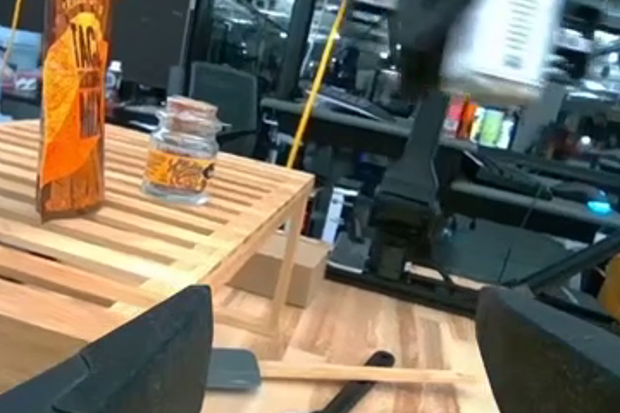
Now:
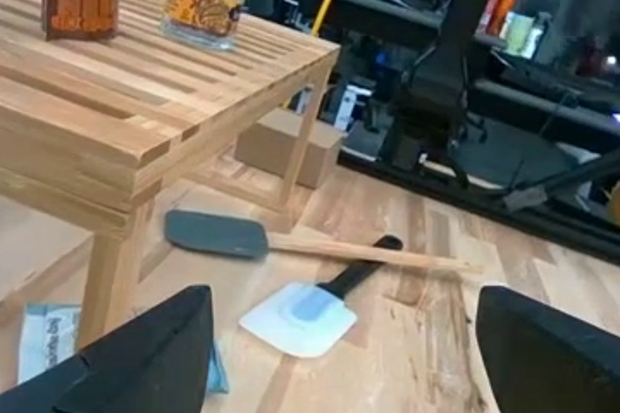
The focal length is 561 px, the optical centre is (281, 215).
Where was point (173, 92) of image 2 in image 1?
[153, 266]
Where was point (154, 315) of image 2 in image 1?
on the gripper
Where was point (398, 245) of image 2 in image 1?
[390, 360]
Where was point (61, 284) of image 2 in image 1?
out of view
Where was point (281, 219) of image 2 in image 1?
[272, 344]
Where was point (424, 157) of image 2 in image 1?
[409, 264]
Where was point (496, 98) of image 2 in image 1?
[474, 198]
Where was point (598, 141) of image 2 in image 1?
[578, 231]
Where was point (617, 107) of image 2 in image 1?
[592, 195]
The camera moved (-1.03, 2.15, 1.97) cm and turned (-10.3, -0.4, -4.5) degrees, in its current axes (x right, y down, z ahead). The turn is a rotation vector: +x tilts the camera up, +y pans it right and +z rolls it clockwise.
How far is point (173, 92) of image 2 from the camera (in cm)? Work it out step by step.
Same point in image 1: (153, 266)
Lens distortion: small
Corrected for the turn = (153, 266) rotated by (10.3, 0.4, 4.5) degrees = (157, 155)
Shift in y = 155 − 92 = 63 px
Pixels from centre = 155 − 215 = -60 px
Depth = (focal length × move down − pixels from centre × move ahead) ÷ shift = (561 × 2.15 − (-60) × 1.97) ÷ 63 = (1206.15 − (-118.2)) ÷ 63 = 1324.35 ÷ 63 = 21.0 cm
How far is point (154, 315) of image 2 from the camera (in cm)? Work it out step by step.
Same point in image 1: it moves with the camera, so can't triangulate
Depth ≈ 8.8 cm
